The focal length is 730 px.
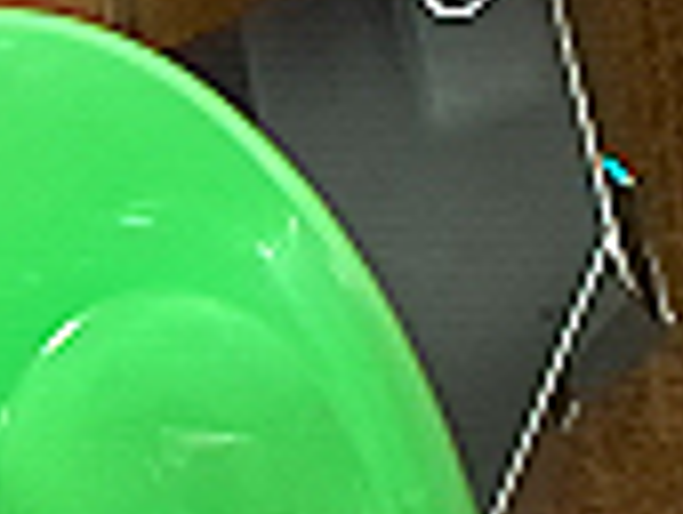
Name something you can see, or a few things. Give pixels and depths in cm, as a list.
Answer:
- green bowl [12, 357]: 18.7 cm

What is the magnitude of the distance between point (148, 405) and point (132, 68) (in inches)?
3.26

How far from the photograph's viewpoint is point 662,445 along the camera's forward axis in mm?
711

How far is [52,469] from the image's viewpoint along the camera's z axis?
0.18 metres

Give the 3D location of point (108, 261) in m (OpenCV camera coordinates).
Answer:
(-0.058, 0.001, 0.179)

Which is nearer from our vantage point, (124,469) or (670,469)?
(124,469)

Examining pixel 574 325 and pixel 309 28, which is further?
pixel 309 28

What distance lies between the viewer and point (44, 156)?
6.47 inches

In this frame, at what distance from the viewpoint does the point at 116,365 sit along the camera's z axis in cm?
18.1

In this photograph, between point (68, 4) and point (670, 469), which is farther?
point (68, 4)

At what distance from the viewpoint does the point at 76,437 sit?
18.0 centimetres

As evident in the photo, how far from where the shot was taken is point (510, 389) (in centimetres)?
44.6

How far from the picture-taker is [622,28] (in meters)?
0.70

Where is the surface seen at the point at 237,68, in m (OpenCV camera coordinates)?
(-0.087, -0.157, 0.604)

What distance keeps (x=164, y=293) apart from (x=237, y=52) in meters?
0.47

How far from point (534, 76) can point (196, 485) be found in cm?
36.9

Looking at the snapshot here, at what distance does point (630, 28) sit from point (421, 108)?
327 millimetres

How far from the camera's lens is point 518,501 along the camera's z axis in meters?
0.46
